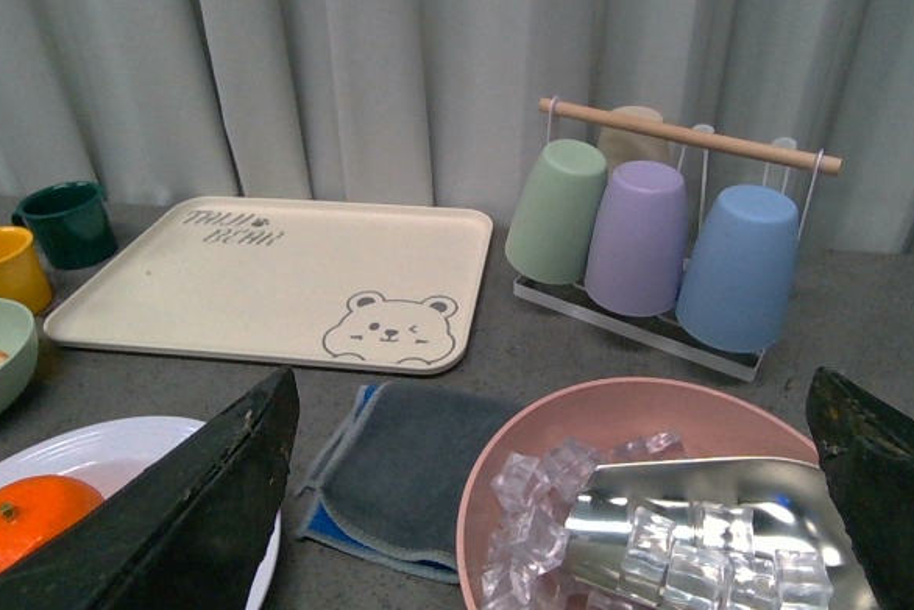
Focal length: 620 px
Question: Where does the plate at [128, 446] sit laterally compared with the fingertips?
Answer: left 9.9 inches

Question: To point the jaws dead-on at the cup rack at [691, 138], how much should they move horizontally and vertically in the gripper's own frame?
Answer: right 6.0 inches, then down 4.2 inches

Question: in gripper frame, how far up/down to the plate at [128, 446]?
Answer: down 10.1 inches

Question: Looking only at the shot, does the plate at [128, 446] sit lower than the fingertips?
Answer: yes

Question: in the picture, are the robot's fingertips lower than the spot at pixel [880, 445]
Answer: no

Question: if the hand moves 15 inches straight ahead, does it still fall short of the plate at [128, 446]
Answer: no

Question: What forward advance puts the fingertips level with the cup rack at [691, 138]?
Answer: 15.6 inches

